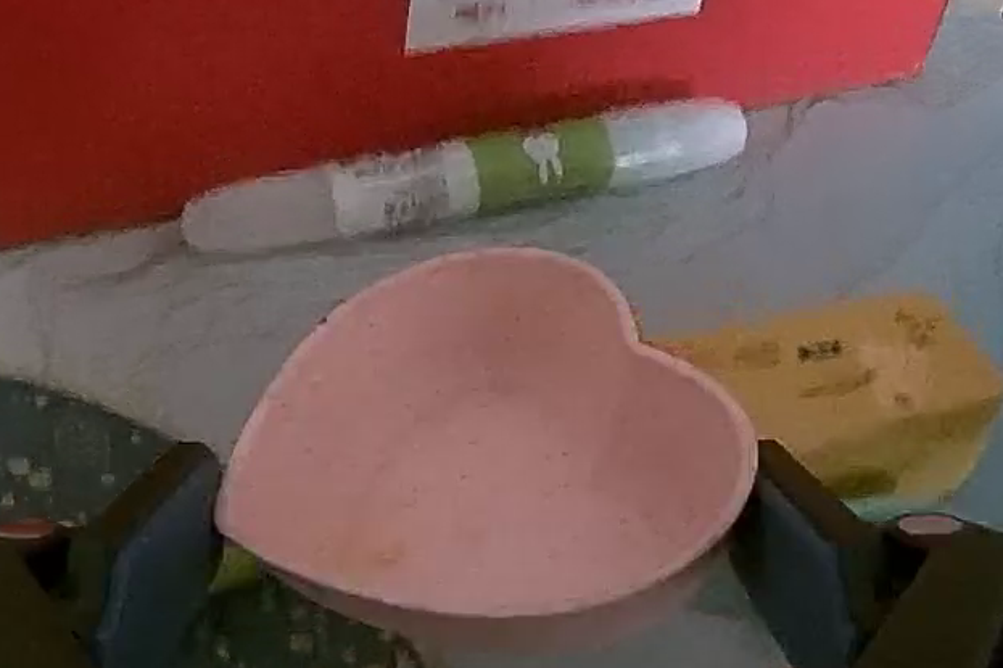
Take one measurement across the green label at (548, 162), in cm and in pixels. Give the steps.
Real size ≈ 3.2 cm
Opposite edges: (479, 175), (611, 151)
Size in pixels = √((611 − 479)² + (175 − 151)²) = 134 px
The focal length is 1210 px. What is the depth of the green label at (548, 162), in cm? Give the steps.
Distance from the camera = focal length × real size / size in pixels = 1210 × 3.2 / 134 = 28.9 cm
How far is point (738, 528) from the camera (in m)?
0.128
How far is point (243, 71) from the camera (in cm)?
24.6
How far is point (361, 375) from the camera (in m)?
0.159
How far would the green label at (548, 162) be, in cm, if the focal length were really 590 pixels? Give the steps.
Distance from the camera = focal length × real size / size in pixels = 590 × 3.2 / 134 = 14.1 cm
